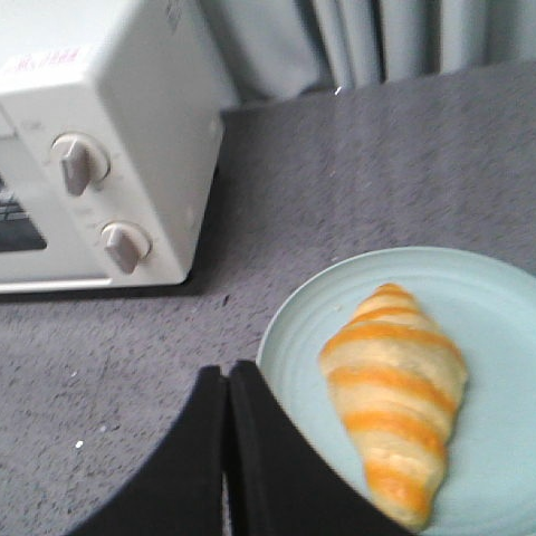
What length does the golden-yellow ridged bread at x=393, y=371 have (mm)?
115 millimetres
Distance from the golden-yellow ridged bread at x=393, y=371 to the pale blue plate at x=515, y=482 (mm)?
83 millimetres
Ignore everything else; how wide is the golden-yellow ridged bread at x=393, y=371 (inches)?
2.9 inches
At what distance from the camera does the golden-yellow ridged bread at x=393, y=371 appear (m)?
0.304 metres
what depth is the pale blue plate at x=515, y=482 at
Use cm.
29.1 centimetres
